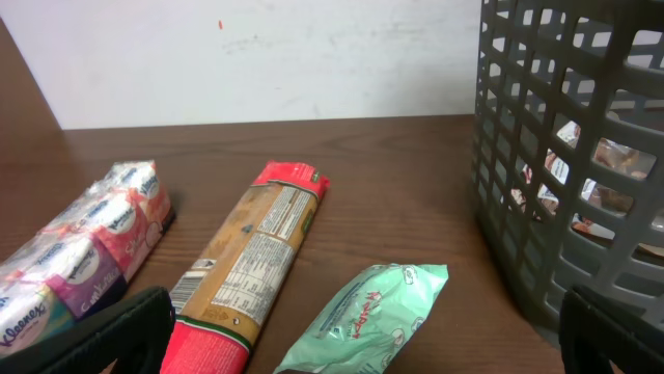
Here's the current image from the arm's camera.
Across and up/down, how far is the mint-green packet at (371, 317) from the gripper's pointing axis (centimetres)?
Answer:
Right by 2.6 cm, down by 10.4 cm.
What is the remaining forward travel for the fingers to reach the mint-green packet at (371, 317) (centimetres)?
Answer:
About 9.2 cm.
